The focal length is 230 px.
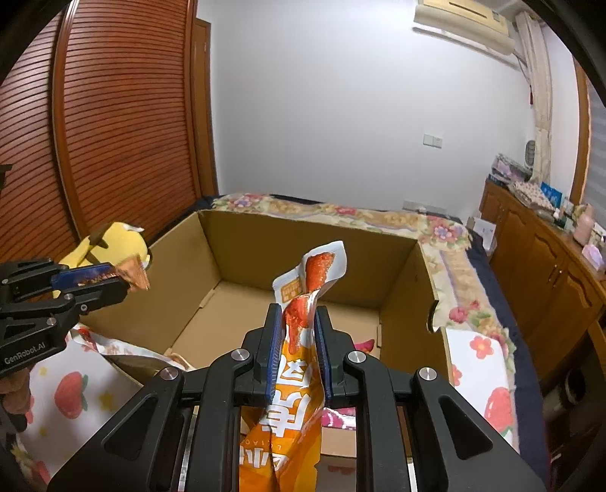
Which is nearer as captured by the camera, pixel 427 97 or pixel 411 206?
pixel 427 97

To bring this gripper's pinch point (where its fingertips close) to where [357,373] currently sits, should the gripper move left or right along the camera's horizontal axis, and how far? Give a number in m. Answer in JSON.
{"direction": "right", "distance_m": 0.019}

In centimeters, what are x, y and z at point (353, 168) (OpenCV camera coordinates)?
(46.6, -68.8, 182.7)

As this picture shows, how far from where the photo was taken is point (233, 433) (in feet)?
0.16

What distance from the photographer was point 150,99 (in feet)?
2.20

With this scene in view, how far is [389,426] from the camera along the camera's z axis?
4.5 cm

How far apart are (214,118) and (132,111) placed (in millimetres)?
1435

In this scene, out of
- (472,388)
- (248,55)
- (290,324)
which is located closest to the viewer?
(290,324)

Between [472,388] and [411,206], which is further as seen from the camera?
[411,206]

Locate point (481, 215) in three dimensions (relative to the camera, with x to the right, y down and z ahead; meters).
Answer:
(1.626, -0.313, 1.574)

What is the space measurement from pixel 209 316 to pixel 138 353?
0.17m

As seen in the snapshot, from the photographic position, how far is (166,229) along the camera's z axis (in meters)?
0.91

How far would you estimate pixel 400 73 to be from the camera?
1.27 metres

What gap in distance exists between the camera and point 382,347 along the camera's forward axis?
25.7cm

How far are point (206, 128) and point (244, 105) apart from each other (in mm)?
387

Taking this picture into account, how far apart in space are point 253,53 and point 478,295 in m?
2.25

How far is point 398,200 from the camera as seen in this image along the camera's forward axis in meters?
1.86

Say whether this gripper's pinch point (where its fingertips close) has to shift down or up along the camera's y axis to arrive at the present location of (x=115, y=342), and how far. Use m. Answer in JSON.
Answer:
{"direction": "down", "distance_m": 0.036}

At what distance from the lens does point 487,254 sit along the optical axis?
136.3 centimetres

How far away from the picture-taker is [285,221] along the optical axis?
28.8cm

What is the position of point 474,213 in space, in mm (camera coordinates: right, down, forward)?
(1627, -340, 1678)

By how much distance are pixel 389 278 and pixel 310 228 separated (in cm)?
12.3

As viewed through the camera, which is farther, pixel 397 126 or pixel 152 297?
pixel 397 126

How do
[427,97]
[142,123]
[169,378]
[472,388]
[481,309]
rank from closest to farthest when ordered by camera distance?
[169,378], [472,388], [481,309], [142,123], [427,97]

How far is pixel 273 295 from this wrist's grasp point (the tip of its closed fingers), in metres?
0.22

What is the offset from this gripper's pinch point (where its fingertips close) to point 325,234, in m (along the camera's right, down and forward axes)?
(0.033, -0.056, 0.152)

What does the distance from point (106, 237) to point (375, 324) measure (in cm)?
73.5
